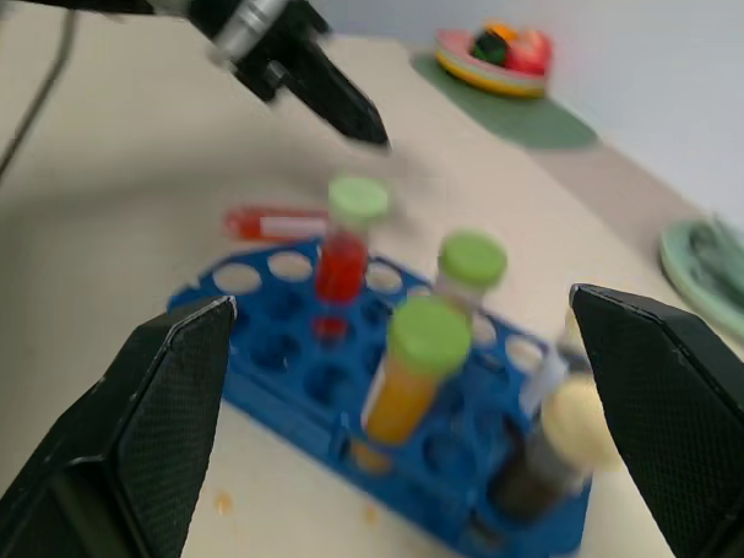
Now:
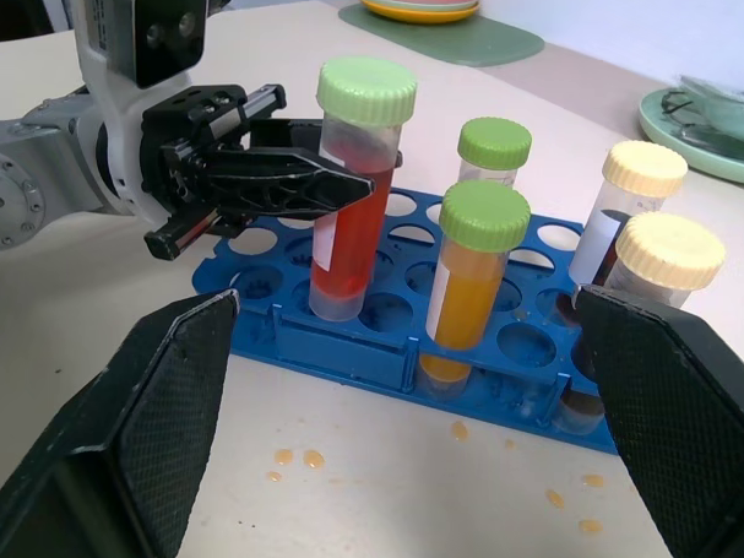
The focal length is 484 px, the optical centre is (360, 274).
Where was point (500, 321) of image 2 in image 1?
[433, 428]
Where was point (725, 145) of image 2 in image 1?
[735, 296]
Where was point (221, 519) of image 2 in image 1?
hidden
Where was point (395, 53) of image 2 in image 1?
[450, 115]
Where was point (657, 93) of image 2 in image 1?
[686, 224]
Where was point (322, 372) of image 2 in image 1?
[262, 421]
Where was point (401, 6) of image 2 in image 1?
[470, 71]
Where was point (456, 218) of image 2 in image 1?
[399, 333]
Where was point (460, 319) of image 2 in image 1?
[389, 418]
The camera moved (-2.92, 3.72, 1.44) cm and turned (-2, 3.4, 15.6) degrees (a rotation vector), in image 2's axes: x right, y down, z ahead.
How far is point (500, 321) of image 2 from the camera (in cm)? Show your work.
Same point in image 1: (433, 428)
Lens distortion: small
Without the rotation = (433, 428) rotated by (2, -3.4, -15.6) degrees = (439, 388)
Shift in y = 388 - 321 = 67 px
Pixels from centre = 388 - 274 = 114 px
Depth = (focal length * move down - pixels from centre * move ahead) / shift = (484 * 3.72 - 114 * 1.44) / 67 = (1800.48 - 164.16) / 67 = 1636.32 / 67 = 24.4 cm
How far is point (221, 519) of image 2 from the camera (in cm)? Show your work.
Same point in image 1: hidden, so can't triangulate
Depth by eye ~ 21.4 cm
